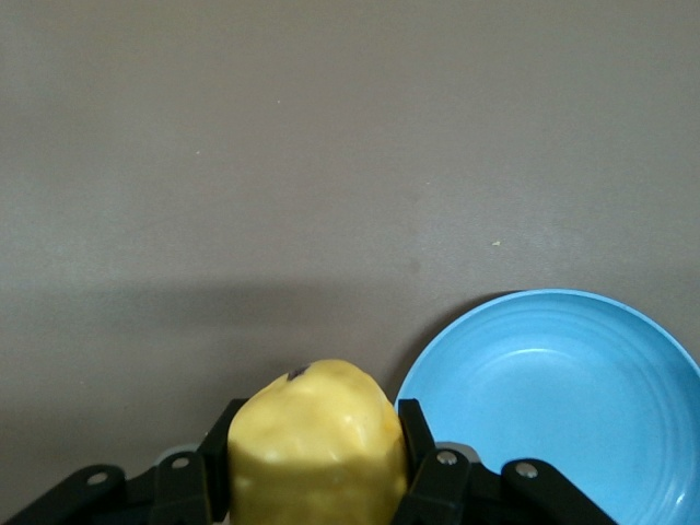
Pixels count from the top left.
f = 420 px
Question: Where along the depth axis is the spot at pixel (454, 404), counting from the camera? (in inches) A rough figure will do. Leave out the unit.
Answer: 10

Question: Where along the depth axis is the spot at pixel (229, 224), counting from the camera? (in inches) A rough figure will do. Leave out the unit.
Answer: 11

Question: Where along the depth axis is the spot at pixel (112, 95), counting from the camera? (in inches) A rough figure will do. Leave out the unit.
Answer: 11

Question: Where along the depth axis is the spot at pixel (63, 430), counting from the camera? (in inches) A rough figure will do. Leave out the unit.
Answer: 11

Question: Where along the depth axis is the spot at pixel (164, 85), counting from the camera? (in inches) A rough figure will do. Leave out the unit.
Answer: 11

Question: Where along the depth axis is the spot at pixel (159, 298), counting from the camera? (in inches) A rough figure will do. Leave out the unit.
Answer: 11

